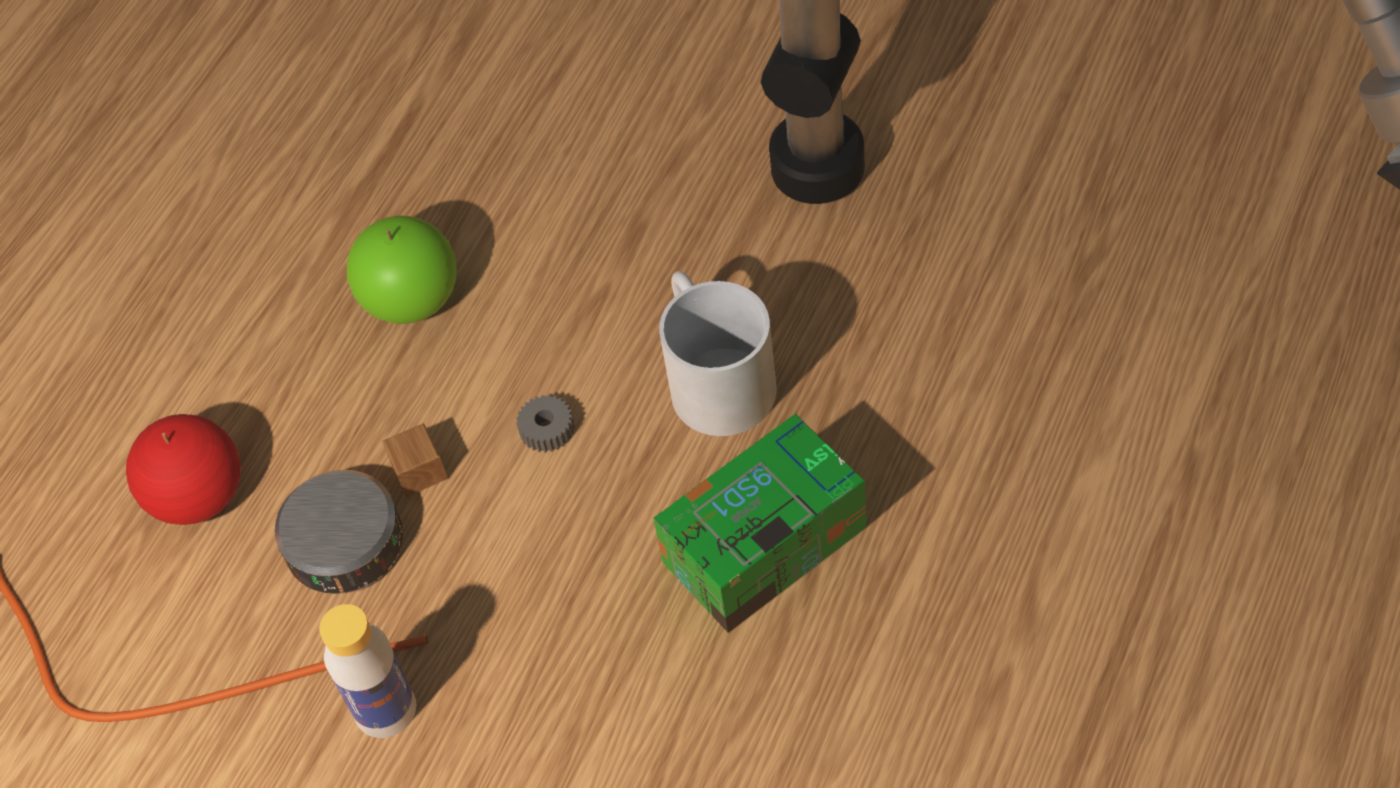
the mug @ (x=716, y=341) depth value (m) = 1.52
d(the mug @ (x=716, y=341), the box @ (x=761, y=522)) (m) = 0.19
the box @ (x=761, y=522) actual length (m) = 0.14
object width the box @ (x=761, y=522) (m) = 0.09
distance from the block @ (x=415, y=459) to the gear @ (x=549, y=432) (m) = 0.10
